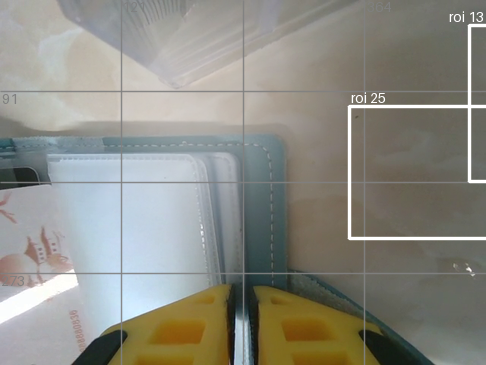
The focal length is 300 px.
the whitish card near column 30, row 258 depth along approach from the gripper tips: 1.3 cm
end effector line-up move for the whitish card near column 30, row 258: left 7.5 cm, up 0.5 cm
